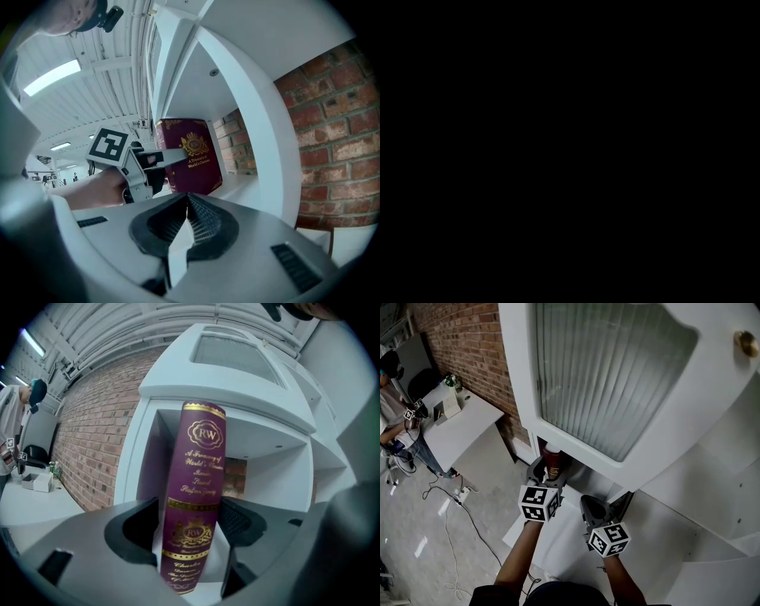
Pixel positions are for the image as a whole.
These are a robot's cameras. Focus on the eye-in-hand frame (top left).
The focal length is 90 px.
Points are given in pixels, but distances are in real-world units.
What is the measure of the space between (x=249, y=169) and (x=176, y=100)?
0.39 m

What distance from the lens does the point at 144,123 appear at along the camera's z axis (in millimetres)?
2723

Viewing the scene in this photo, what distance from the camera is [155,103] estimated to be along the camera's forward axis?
0.20 meters

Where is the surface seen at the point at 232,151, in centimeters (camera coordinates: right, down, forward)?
(20.8, 0.4, 41.4)

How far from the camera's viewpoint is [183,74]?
0.10m

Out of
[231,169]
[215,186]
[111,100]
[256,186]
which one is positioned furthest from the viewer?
[111,100]

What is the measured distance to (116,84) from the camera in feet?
4.26

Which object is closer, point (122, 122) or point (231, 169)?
point (231, 169)

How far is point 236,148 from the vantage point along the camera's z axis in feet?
1.28

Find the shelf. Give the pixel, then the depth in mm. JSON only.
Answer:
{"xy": [243, 183], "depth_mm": 224}

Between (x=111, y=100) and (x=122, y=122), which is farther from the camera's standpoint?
(x=122, y=122)

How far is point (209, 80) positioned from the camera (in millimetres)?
125

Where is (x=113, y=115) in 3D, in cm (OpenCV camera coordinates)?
(-232.6, -106.6, 216.4)

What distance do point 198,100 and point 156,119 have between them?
5.58 inches

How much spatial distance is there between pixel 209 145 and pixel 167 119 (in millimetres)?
147

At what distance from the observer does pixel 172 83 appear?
130 millimetres

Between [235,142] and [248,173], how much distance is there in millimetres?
150

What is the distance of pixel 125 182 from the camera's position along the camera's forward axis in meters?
0.13
